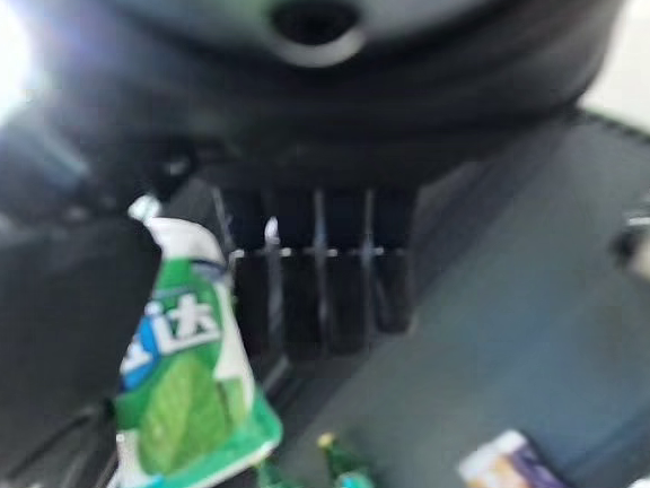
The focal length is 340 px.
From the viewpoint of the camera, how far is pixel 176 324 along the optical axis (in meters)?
0.086

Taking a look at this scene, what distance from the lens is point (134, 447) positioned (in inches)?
3.27

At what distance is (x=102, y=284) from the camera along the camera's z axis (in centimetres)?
6.1

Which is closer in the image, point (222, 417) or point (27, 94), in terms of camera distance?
point (27, 94)

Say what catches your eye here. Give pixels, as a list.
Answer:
- green packet (187, 400)

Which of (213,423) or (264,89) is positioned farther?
(213,423)

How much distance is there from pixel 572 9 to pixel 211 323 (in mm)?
93

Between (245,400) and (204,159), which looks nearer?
(204,159)

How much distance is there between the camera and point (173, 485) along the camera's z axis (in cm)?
8.3

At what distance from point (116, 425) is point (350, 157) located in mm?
85

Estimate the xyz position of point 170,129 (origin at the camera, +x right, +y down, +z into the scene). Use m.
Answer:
(-0.024, -0.018, 0.055)

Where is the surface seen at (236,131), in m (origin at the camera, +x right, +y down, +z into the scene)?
(-0.014, -0.018, 0.055)

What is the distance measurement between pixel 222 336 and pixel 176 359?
12mm

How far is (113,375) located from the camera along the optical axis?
6.7 cm

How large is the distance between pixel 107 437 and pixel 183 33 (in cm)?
8.2

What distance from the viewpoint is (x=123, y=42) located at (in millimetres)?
45

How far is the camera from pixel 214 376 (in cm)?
8.9

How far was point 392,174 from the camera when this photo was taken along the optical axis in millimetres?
71
